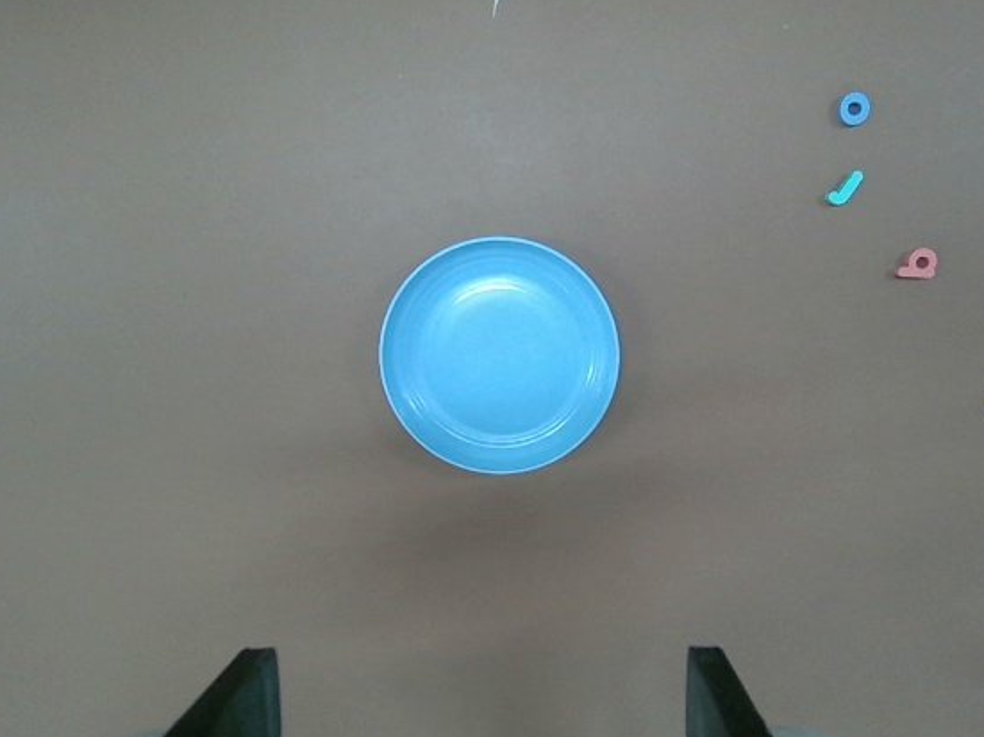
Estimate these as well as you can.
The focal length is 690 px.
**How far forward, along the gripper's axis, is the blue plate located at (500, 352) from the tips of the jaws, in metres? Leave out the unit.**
0.431

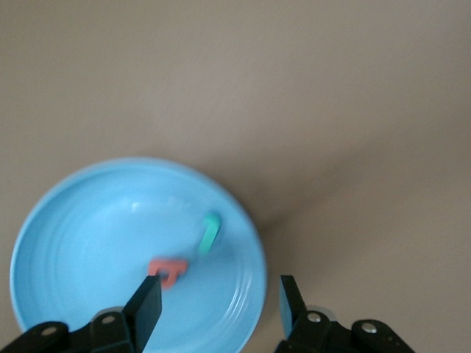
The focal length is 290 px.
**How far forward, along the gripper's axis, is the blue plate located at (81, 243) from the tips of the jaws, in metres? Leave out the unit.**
0.071

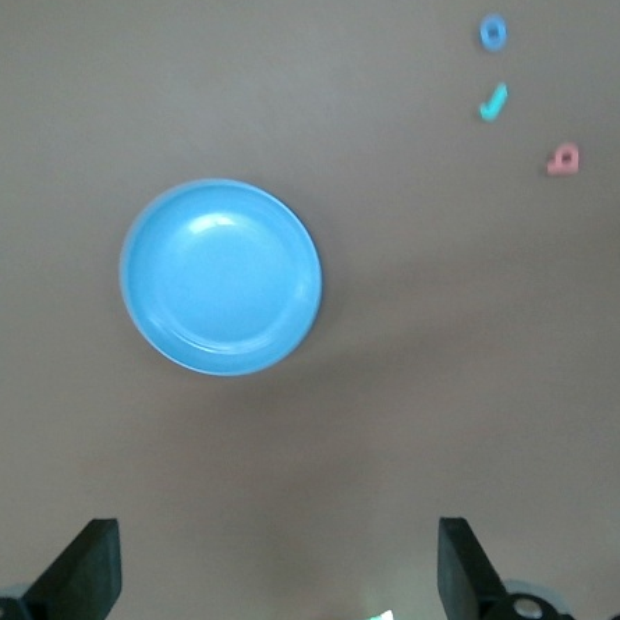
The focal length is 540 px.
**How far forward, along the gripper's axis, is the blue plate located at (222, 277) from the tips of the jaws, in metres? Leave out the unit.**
0.400

